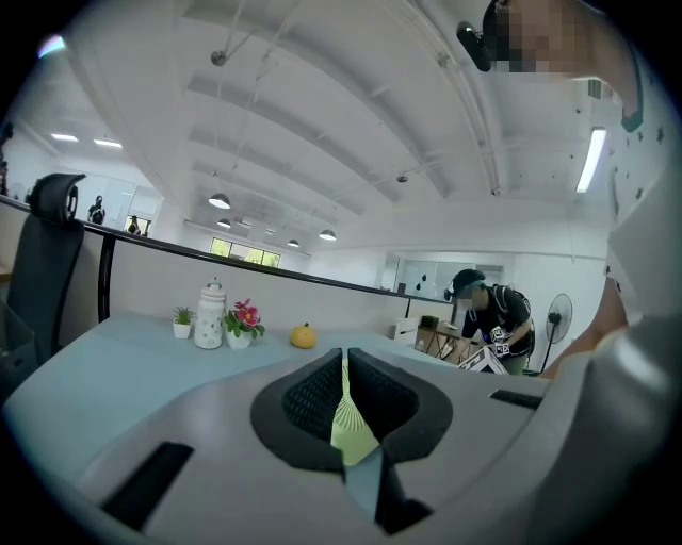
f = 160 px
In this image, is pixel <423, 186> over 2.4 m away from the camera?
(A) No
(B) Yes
(B) Yes
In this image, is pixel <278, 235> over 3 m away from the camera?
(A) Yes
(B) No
(A) Yes
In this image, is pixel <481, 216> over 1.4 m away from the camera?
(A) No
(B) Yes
(B) Yes
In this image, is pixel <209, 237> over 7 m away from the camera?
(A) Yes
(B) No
(B) No
